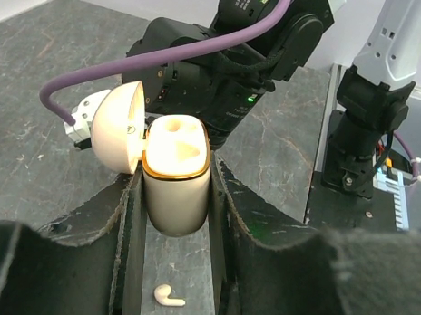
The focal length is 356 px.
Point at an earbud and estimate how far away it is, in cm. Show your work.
Pixel: (161, 294)
Opposite edges: (156, 286), (175, 306)
Size in pixels = √((175 − 156)² + (306 − 286)²) = 28 px
Physical size ≈ 2.6 cm
Depth = focal length × physical size ÷ size in pixels = 356 × 2.6 ÷ 28 = 33.1 cm
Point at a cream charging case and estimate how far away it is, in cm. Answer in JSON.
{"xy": [176, 183], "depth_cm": 11.0}
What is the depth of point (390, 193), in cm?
49.8
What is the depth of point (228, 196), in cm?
9.8
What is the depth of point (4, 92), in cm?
58.4
